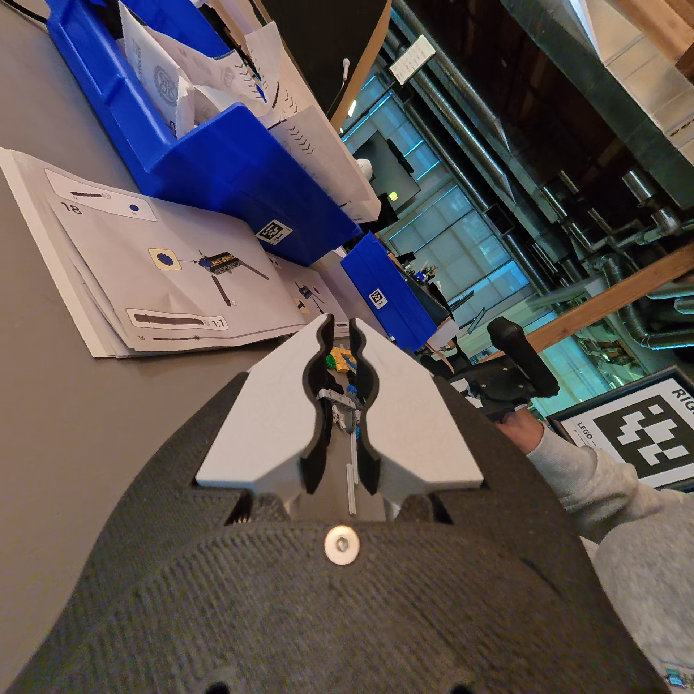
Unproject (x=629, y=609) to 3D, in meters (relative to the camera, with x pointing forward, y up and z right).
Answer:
(0.205, -0.185, 0.199)

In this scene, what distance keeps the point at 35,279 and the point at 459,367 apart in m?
2.77

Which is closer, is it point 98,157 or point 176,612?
point 176,612

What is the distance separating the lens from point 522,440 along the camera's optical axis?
36.7 centimetres

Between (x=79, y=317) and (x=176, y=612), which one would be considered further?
(x=79, y=317)

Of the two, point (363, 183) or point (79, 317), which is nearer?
point (79, 317)

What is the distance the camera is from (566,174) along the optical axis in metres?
3.81

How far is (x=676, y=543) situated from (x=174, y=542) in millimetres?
343

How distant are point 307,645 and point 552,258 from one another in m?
6.01

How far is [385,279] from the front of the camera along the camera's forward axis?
67.6cm

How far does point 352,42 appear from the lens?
427 mm

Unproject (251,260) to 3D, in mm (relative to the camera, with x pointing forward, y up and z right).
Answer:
(258, 77, -85)

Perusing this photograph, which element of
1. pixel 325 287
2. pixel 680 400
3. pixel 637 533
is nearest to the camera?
pixel 637 533

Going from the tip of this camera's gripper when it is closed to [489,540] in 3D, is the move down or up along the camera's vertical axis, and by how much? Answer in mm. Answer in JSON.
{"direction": "down", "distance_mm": 50}

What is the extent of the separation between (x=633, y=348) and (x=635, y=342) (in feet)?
0.25

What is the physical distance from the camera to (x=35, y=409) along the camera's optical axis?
0.335ft

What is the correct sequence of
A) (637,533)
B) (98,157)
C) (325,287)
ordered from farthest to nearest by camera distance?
(325,287), (637,533), (98,157)

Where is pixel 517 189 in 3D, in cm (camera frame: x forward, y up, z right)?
(475.4, 257.6, 278.9)

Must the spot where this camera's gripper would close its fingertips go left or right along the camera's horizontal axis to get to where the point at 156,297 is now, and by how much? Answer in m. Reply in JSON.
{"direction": "left", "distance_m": 0.110}

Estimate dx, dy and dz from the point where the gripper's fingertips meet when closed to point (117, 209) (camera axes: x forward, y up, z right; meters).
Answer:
(0.031, 0.072, -0.145)

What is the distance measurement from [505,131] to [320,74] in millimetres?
5216

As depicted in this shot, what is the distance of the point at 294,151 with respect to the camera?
0.815 feet

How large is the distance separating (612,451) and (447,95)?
6.25 meters

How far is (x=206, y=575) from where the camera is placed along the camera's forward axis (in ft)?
0.15

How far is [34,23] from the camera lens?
23.2 cm

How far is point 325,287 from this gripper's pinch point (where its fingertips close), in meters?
0.33

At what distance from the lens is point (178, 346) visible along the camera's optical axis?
16.0 cm
